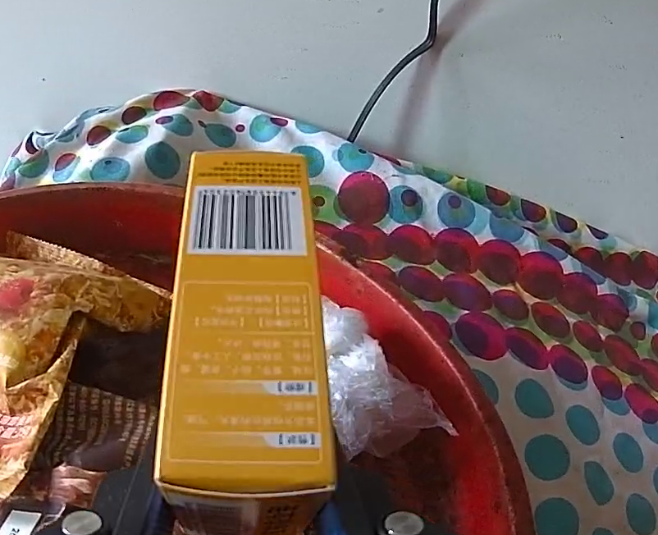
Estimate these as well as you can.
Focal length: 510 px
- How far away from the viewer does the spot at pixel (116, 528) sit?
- About 2.7 in from the camera.
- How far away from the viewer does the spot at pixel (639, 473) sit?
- About 8.7 in from the camera.
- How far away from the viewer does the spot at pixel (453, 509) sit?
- About 7.0 in from the camera.
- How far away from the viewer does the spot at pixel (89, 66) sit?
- About 14.8 in from the camera.
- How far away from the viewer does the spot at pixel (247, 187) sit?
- About 4.6 in from the camera.
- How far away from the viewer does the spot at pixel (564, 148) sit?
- About 13.3 in from the camera.
